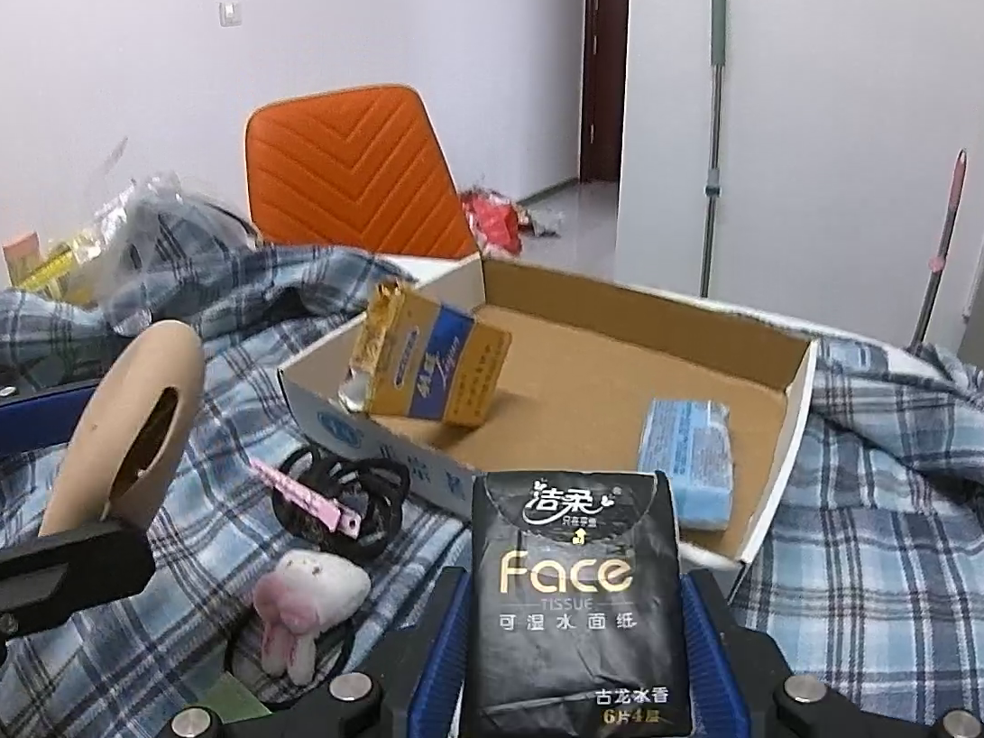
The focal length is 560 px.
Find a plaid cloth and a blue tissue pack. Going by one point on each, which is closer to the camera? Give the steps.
Plaid cloth: at (934, 567), depth ≈ 21.9 cm
Blue tissue pack: at (685, 433), depth ≈ 25.2 cm
Compare the depths: 21.9 < 25.2
Closer to the camera: plaid cloth
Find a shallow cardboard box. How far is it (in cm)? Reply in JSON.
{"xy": [594, 347], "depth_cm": 35.9}
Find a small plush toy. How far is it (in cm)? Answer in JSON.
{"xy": [313, 592], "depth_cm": 17.5}
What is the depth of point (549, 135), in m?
3.390
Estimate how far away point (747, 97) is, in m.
1.069
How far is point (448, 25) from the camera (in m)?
2.127
